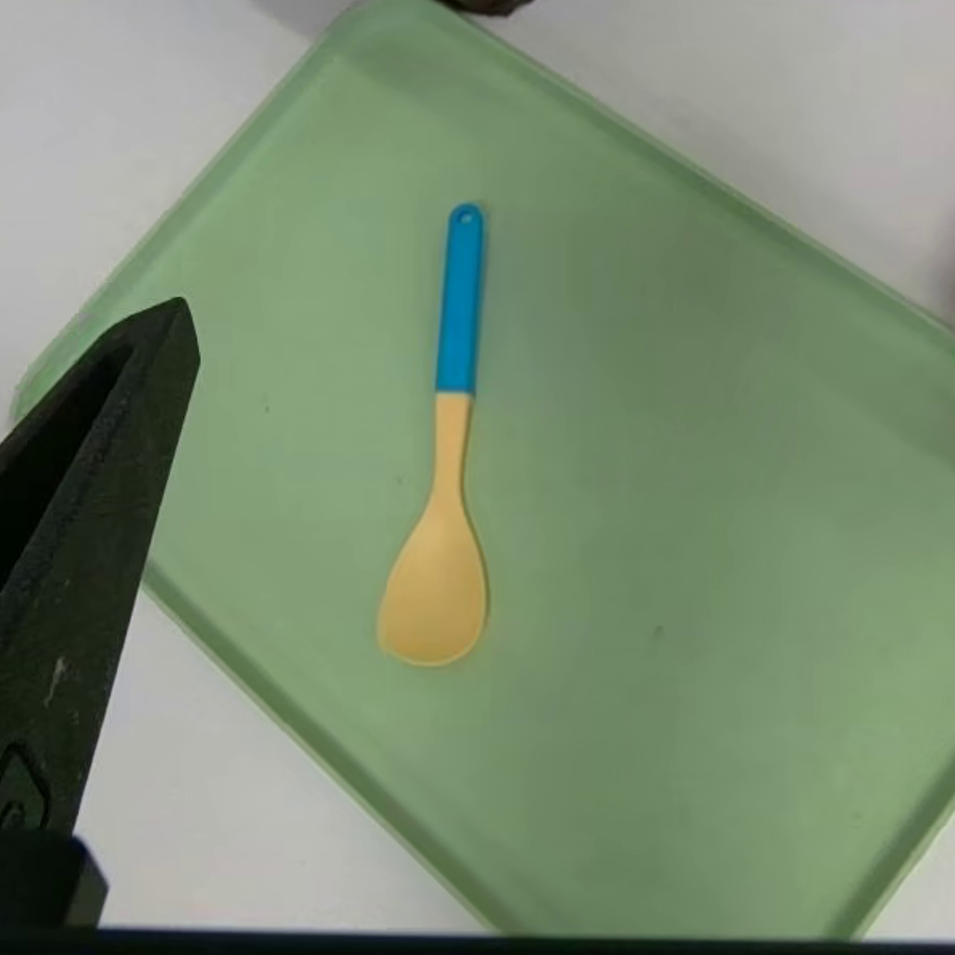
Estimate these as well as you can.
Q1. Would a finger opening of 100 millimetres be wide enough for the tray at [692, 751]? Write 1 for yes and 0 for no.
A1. 0

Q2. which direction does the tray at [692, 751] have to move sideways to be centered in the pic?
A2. Left

